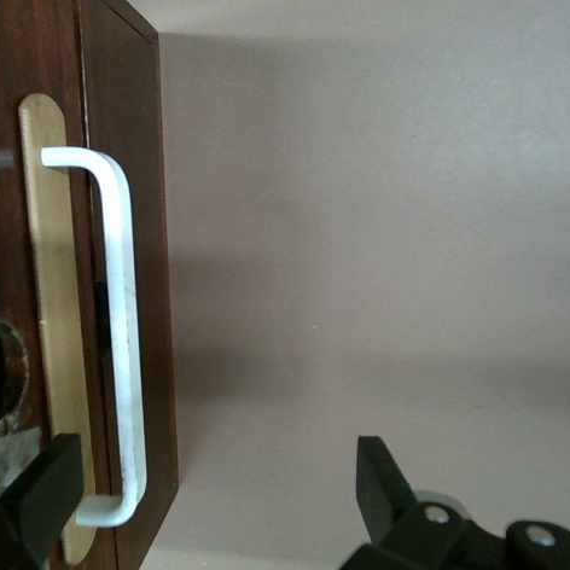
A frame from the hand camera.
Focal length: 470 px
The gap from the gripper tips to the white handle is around 0.09 m.
